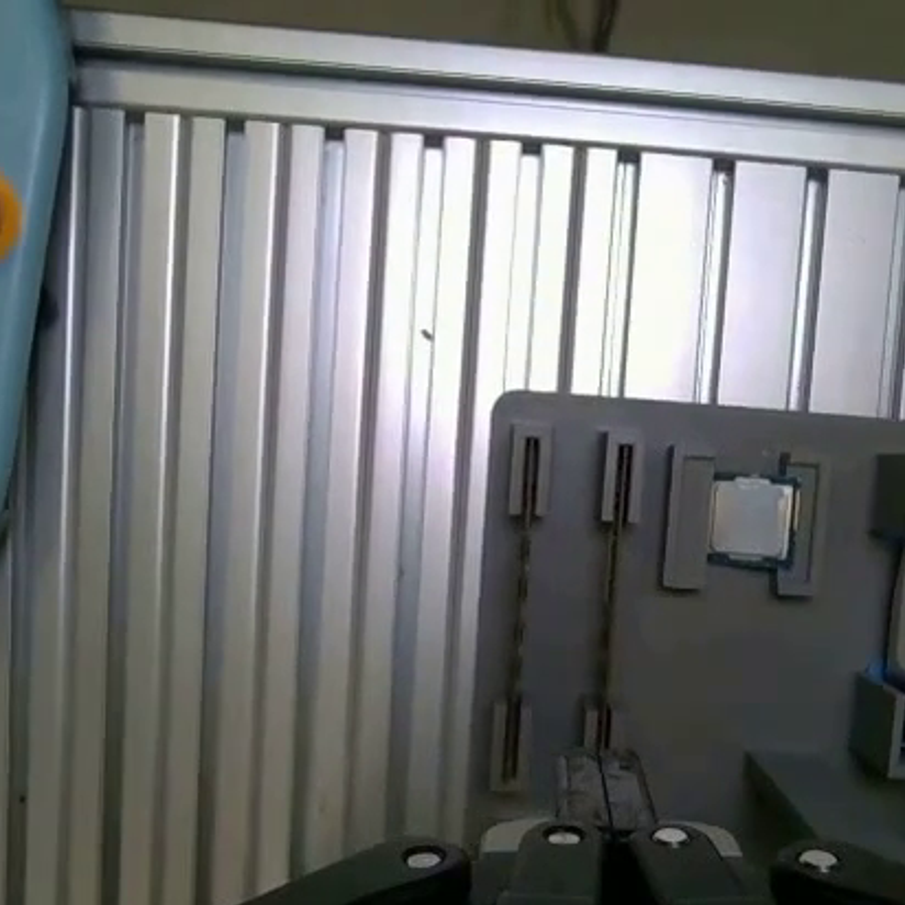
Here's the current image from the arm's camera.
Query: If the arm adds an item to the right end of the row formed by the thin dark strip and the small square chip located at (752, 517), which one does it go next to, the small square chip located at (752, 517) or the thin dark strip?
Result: The small square chip
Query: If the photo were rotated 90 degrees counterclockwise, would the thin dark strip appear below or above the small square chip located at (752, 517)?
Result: Below
